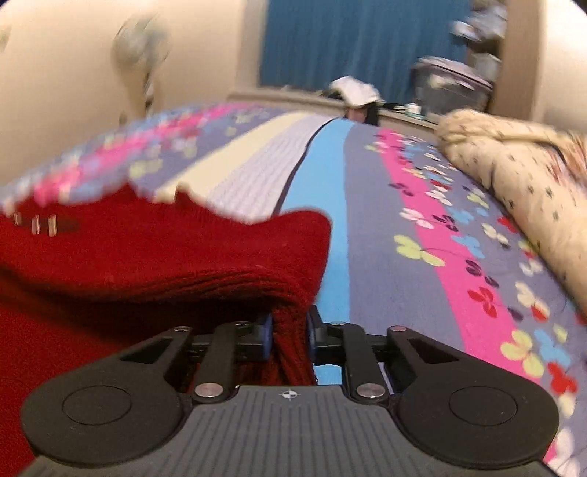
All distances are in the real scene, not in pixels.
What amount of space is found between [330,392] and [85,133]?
200.0 cm

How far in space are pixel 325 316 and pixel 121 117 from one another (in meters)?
2.137

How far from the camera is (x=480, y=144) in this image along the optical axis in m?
0.742

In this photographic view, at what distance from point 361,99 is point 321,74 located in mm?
744

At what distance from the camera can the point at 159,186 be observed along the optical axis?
0.420 m

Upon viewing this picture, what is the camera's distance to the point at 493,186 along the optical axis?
2.040ft

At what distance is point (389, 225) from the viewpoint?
0.406 metres

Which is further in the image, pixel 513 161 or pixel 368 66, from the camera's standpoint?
pixel 368 66

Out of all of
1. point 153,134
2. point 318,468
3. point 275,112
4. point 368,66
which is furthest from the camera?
point 368,66

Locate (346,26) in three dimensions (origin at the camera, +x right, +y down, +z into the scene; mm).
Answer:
(477, -1896, 1778)

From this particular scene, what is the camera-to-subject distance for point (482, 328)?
24.1 centimetres

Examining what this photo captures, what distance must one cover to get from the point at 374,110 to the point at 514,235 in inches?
56.99

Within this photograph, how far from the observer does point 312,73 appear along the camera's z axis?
2.091m

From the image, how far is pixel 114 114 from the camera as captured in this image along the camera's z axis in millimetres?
1511

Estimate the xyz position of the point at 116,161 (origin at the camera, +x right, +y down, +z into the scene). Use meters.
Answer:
(-0.396, -0.191, 0.510)

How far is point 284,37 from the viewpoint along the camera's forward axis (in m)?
1.933

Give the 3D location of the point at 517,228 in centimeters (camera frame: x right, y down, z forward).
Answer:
(57.2, -4.3, 51.9)

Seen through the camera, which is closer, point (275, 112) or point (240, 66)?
point (275, 112)

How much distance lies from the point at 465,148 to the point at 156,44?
6.069ft

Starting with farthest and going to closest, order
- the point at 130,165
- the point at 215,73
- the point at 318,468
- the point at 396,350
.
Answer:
the point at 215,73 → the point at 130,165 → the point at 396,350 → the point at 318,468

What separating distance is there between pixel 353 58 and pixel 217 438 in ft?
8.461

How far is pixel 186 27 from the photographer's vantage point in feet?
4.582

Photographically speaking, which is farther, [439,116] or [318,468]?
[439,116]
